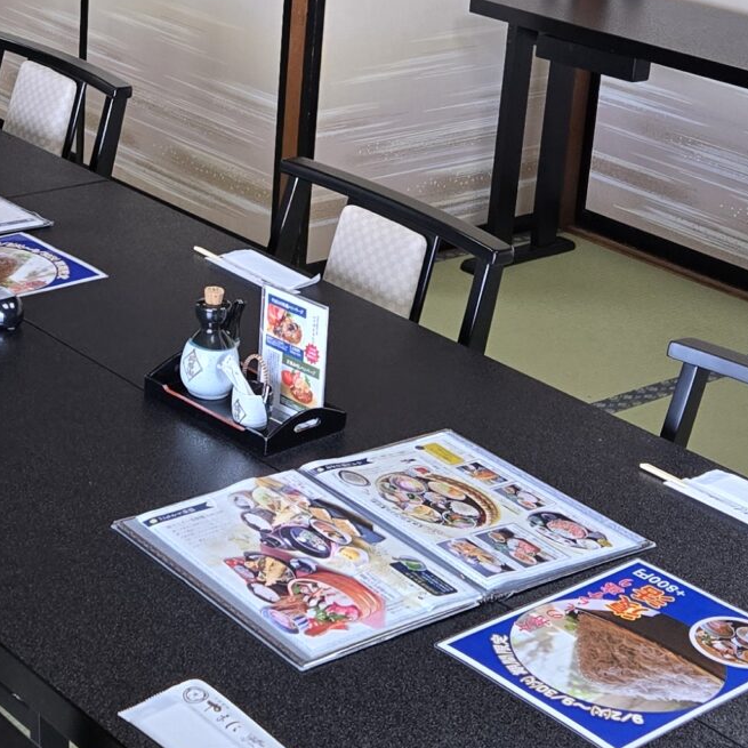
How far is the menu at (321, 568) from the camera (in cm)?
192.1
